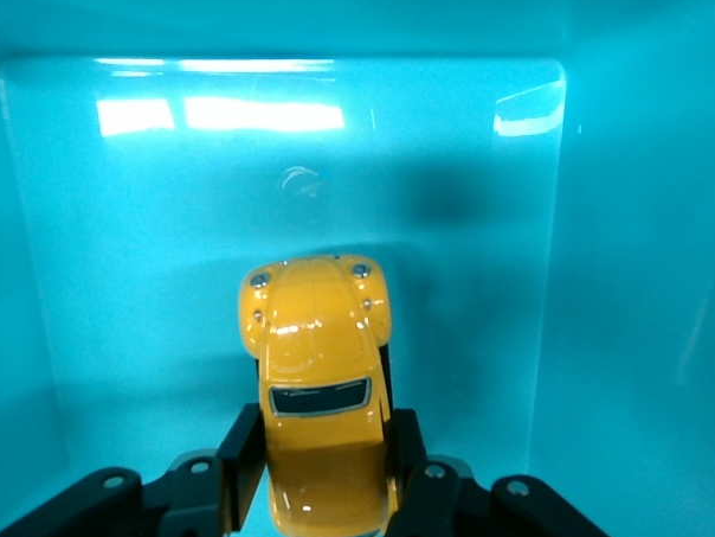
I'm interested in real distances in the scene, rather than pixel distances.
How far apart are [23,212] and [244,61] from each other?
0.346 feet

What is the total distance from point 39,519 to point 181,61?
0.152m

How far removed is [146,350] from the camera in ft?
0.654

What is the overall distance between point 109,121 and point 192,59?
40mm

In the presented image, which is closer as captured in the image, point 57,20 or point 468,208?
point 57,20

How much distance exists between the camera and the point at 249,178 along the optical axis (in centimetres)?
18.6

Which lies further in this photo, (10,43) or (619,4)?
(10,43)

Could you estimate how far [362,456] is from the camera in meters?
0.133

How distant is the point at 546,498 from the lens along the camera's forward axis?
0.104 metres

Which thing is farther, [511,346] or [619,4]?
[511,346]

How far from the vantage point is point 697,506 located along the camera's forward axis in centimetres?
13.6

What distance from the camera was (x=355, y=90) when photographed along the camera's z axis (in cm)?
18.0

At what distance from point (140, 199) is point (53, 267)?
1.83 inches

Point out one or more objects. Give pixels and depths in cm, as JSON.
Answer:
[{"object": "bin floor", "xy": [154, 282], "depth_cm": 19.3}, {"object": "car", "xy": [319, 340], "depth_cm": 13.1}]

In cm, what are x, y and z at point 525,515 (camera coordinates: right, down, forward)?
(3.6, 5.3, 9.8)

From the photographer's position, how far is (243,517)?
0.128m

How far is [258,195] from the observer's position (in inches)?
7.38

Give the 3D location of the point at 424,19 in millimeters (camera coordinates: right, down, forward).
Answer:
(21, -76, 141)
